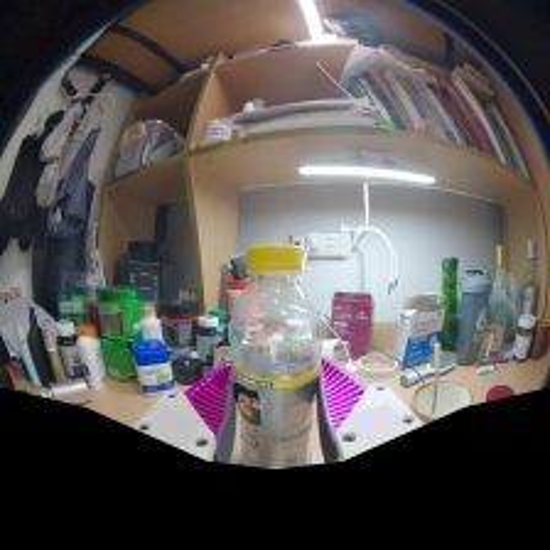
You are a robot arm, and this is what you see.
> Please report the distance between the lens and the spot at (x=335, y=359).
Approximately 0.459 m.
> Which is nearest the camera out of the spot at (x=261, y=133) and the small blue-capped bottle at (x=153, y=359)?
The small blue-capped bottle at (x=153, y=359), by the look of it.
> Estimate the distance between the camera and the red can at (x=352, y=322).
Depth: 0.481 m.
> Give me the range from the camera to the spot at (x=391, y=109).
It's 0.308 m away.
> the spot at (x=369, y=261) further from lens than the spot at (x=457, y=283)
yes
> The spot at (x=335, y=359) to the spot at (x=261, y=133), how far?
I get 0.501 m.
